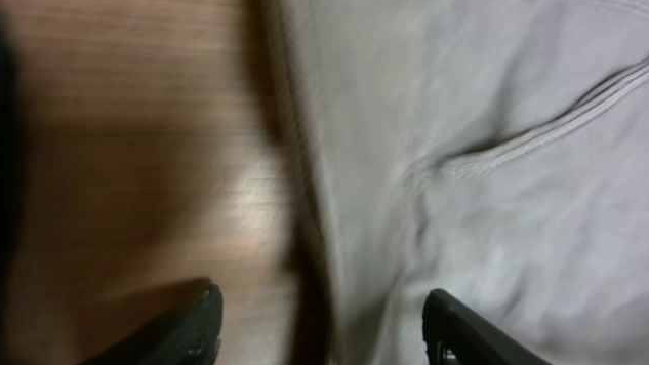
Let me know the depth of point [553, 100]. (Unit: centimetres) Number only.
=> 13.5
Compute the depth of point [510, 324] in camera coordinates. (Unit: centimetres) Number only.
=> 13.8
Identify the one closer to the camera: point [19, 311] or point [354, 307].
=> point [19, 311]
